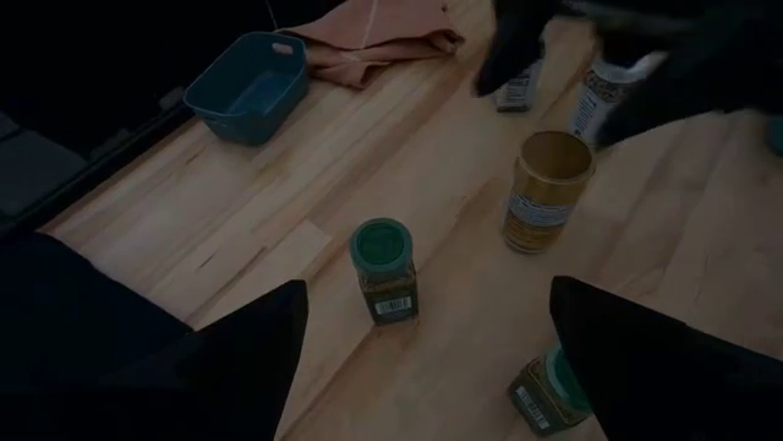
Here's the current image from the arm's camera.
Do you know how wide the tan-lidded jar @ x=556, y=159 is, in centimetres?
About 5 centimetres, judging by the image.
